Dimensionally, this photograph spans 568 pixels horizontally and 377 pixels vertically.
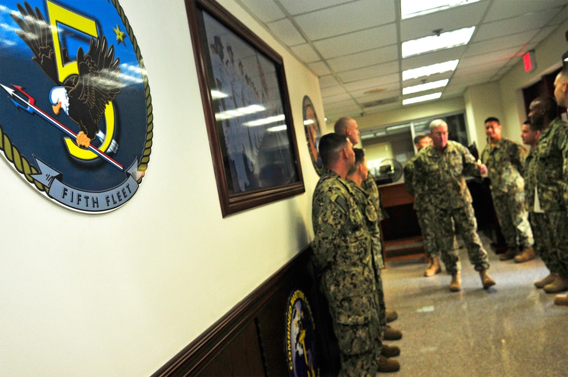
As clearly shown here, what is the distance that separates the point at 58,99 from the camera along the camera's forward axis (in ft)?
3.32

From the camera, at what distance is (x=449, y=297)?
4.03 metres

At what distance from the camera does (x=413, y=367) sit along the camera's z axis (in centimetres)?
275

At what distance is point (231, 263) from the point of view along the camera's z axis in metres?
1.83

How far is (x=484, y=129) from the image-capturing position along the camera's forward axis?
8.15 m

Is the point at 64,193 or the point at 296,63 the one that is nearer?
the point at 64,193

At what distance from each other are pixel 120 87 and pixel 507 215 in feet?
16.2

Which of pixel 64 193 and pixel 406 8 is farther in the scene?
pixel 406 8

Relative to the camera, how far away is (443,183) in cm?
420

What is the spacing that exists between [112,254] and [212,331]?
0.55 meters

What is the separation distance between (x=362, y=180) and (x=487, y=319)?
1.40 meters

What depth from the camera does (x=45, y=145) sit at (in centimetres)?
95

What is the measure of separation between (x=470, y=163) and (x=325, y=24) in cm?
201

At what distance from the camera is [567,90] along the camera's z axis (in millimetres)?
2793

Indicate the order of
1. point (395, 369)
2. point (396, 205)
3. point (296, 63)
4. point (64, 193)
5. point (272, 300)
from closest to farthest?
point (64, 193) → point (272, 300) → point (395, 369) → point (296, 63) → point (396, 205)

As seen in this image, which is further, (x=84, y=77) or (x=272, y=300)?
(x=272, y=300)

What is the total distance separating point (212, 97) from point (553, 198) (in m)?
2.65

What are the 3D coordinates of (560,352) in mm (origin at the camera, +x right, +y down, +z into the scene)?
(1608, 951, 2568)

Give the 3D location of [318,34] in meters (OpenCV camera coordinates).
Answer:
(0.28, -1.24, 3.57)

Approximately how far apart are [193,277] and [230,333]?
1.02ft

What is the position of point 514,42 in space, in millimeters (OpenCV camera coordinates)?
(2636, -1667, 5062)

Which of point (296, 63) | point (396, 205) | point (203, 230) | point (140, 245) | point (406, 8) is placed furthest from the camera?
point (396, 205)

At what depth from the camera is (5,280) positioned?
32.7 inches
